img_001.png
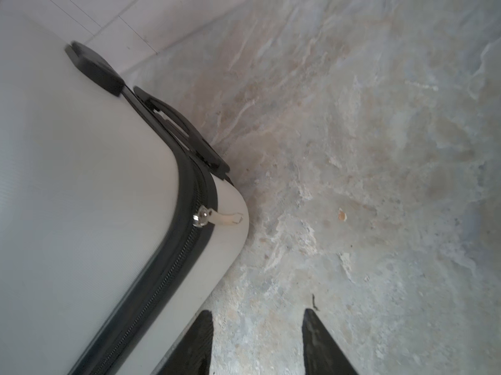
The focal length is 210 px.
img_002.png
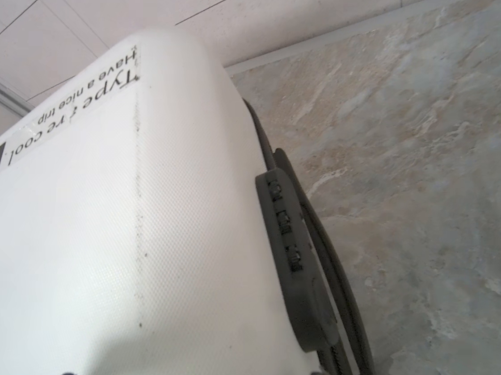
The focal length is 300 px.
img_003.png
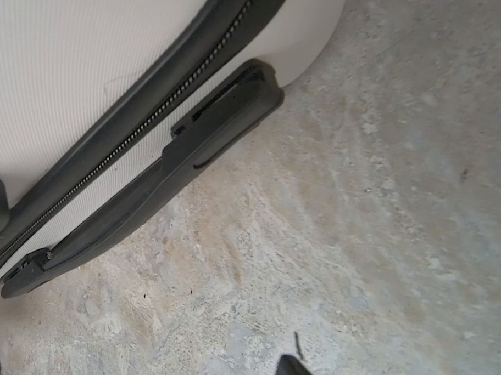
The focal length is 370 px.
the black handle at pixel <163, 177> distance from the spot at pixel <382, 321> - 118 millimeters.
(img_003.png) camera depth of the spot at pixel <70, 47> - 79 millimeters.
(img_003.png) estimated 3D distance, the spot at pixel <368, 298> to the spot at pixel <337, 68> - 103 millimeters.
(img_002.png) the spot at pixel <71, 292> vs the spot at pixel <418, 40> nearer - The spot at pixel <71, 292>.
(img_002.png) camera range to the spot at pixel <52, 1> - 425 millimeters.
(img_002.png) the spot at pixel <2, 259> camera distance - 125 millimeters.
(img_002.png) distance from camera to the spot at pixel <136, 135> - 121 millimeters.
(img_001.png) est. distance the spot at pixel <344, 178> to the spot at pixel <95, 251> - 202 millimeters.
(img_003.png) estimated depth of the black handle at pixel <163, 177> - 156 millimeters.
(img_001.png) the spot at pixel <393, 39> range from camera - 218 millimeters.
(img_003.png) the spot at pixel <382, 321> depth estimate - 199 millimeters.
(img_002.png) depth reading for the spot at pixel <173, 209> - 99 millimeters.
